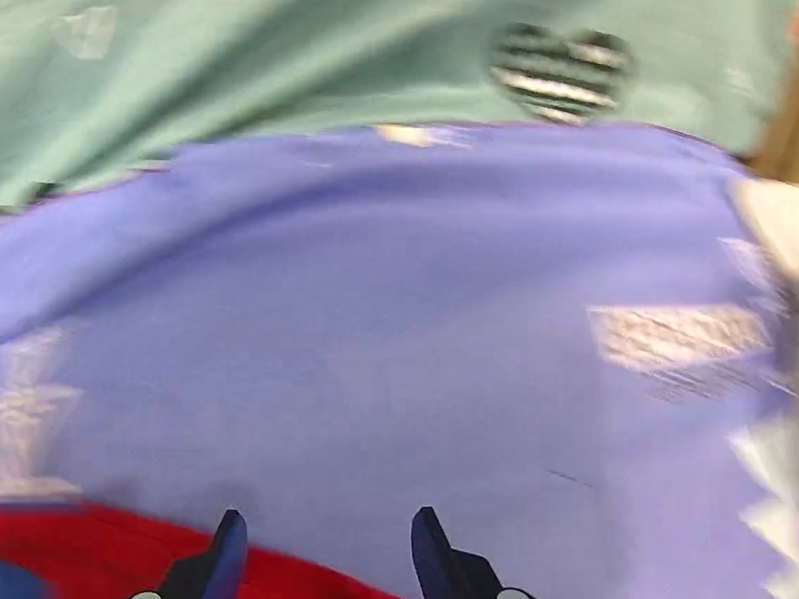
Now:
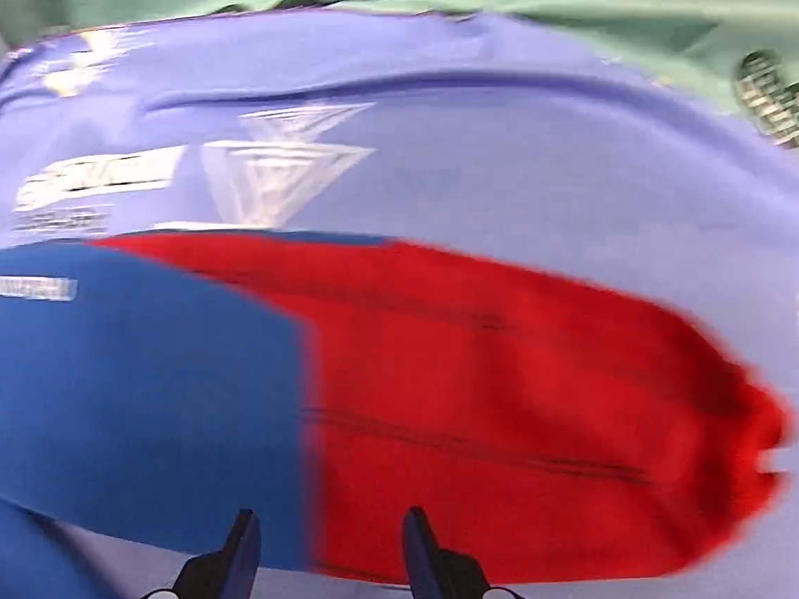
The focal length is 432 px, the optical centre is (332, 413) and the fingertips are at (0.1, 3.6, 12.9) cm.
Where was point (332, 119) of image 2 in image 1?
[62, 351]
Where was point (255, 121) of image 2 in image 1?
[8, 367]
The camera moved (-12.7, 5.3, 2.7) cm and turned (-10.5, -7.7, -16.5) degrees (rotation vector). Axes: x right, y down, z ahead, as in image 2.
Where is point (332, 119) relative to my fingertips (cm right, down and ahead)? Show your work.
In image 1: (62, 351)
Lens distortion: too large to triangulate
Depth by eye ~ 22.7 cm
Right of the camera ~ 0.0 cm
Down from the camera ~ -18.6 cm
From the fingertips = (right, down, depth) - fingertips = (0.0, -18.6, 22.7) - (0.1, 3.6, 12.9) = (-0.1, -22.2, 9.8) cm
Between the fingers? no
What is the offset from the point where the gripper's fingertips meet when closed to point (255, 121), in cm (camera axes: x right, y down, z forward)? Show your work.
In image 1: (8, 367)
Lens distortion: too large to triangulate
Depth by eye ~ 23.9 cm
Right of the camera ~ -5.1 cm
Down from the camera ~ -19.7 cm
From the fingertips = (right, down, depth) - fingertips = (-5.1, -19.7, 23.9) - (0.1, 3.6, 12.9) = (-5.2, -23.3, 11.0) cm
Between the fingers? no
